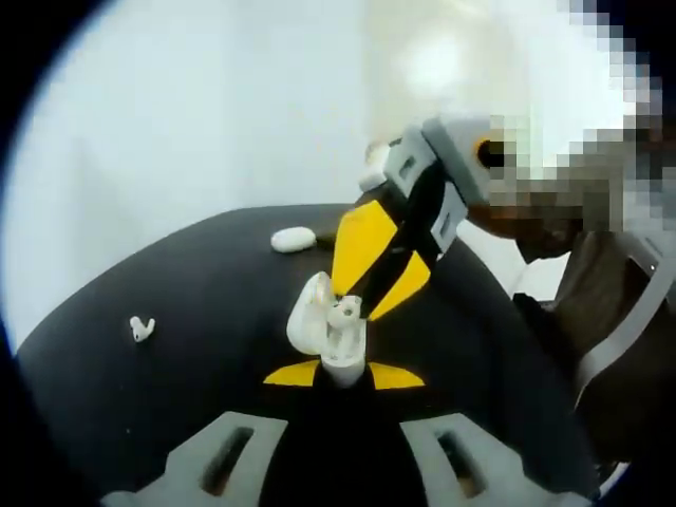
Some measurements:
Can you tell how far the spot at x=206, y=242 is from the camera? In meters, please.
~0.38 m
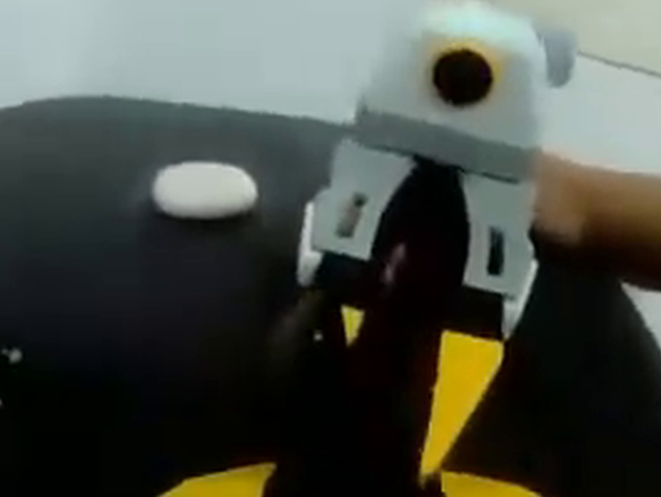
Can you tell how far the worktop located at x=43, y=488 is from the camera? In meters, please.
~0.12 m
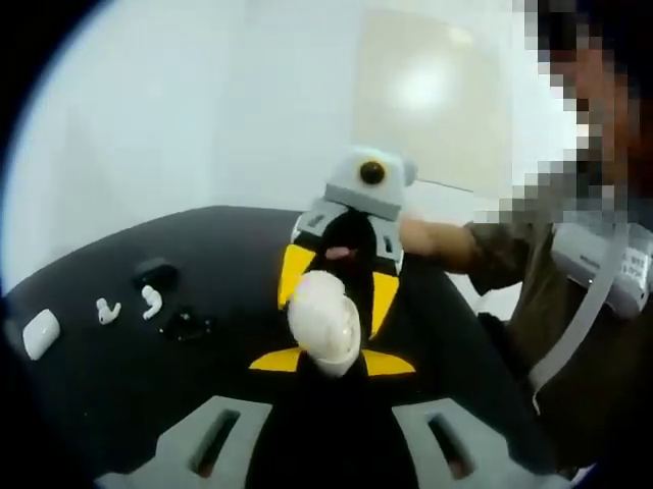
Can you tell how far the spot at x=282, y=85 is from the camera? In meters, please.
~0.54 m
